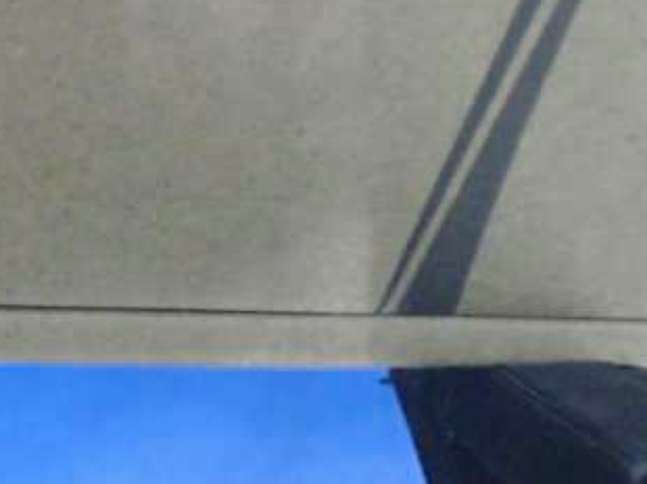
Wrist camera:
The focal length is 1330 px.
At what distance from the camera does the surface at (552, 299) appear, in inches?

4.9 in.

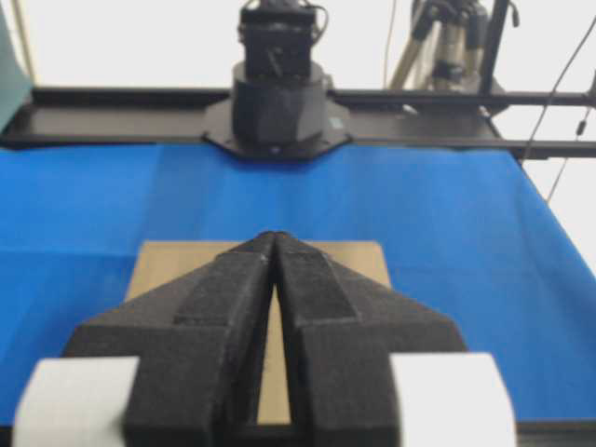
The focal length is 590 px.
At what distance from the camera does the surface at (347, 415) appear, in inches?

3.1 in.

